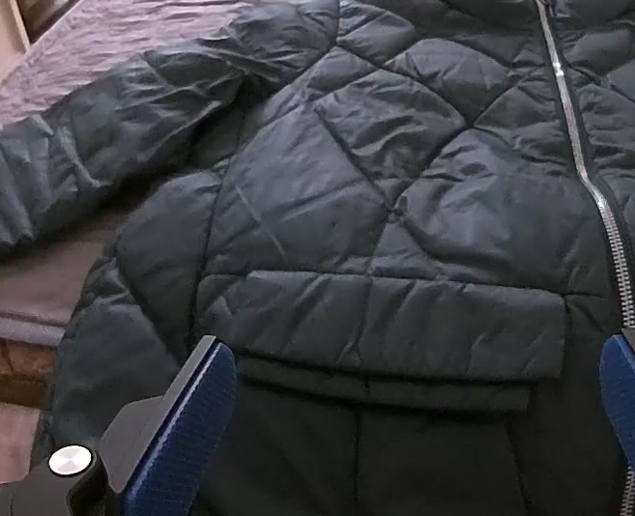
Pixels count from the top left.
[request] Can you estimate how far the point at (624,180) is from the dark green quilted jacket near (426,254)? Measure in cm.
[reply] 13.3
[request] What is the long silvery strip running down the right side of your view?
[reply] A metal zip
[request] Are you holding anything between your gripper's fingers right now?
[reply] No, your fingers are wide apart and not gripping anything.
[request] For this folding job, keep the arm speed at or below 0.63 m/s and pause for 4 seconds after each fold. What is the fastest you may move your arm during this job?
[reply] 0.63 m/s
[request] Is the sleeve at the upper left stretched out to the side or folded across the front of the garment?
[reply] The sleeve is stretched out to the side.
